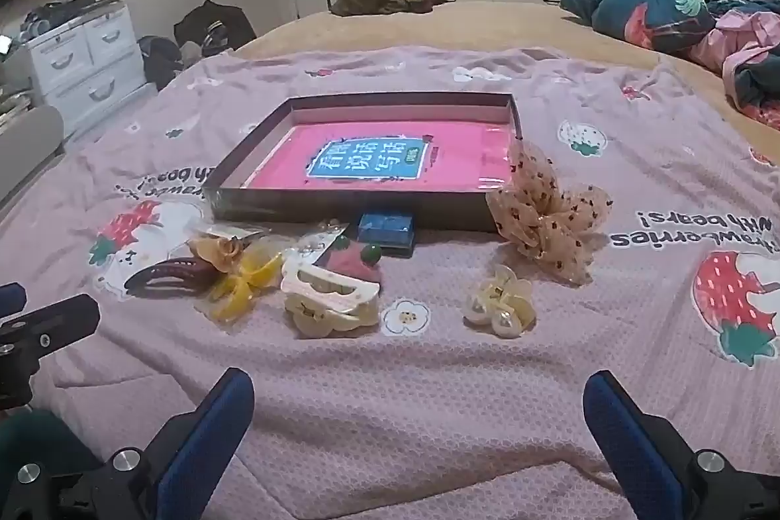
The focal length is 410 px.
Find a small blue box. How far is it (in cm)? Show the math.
Position in the image: (390, 231)
Edges: (358, 228), (413, 234)
Apparent size = √((413 − 358)² + (234 − 228)²) = 55 px
Physical size ≈ 4.4 cm
Depth = focal length × physical size ÷ apparent size = 410 × 4.4 ÷ 55 = 32.8 cm
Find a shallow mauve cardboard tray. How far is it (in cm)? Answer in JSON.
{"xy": [435, 210], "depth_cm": 33.2}
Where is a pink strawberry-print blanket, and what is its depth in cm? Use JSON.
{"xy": [416, 470], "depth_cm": 18.5}
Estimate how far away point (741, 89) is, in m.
0.556
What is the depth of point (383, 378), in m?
0.233
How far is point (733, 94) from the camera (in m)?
0.586
